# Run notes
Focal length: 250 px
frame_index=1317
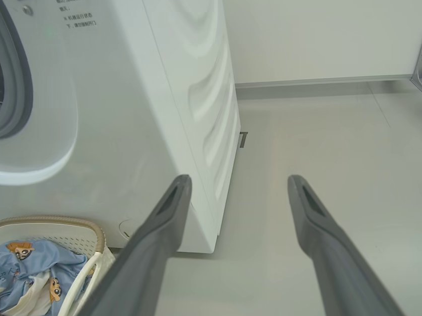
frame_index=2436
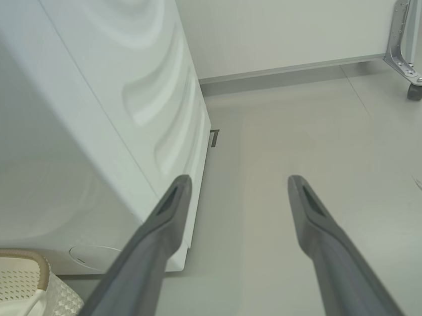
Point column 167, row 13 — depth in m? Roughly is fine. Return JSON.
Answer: {"estimate_m": 0.51}
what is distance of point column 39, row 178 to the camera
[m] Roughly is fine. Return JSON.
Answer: {"estimate_m": 0.28}
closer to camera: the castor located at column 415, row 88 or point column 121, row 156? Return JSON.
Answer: {"estimate": "point column 121, row 156"}
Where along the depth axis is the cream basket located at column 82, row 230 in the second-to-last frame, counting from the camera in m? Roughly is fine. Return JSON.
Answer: {"estimate_m": 0.46}
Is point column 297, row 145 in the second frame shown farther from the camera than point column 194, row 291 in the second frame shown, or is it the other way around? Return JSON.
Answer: {"estimate": "point column 297, row 145 in the second frame shown"}
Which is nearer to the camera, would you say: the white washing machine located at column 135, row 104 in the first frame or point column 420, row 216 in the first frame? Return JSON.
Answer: {"estimate": "white washing machine located at column 135, row 104 in the first frame"}
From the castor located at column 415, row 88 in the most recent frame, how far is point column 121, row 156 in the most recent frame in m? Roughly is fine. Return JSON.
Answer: {"estimate_m": 0.83}
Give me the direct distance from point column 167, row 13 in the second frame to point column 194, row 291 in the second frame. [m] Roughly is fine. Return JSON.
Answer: {"estimate_m": 0.54}
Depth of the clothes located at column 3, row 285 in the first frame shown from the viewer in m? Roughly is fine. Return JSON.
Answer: {"estimate_m": 0.42}
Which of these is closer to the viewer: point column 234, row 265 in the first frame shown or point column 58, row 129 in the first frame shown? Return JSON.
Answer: {"estimate": "point column 58, row 129 in the first frame shown"}
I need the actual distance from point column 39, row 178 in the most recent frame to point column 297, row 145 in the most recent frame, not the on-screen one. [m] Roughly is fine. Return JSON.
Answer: {"estimate_m": 0.59}
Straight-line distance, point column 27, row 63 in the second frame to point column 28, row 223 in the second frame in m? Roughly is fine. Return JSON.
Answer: {"estimate_m": 0.25}
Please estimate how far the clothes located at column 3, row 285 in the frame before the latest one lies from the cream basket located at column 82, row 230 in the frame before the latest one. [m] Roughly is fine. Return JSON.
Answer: {"estimate_m": 0.15}
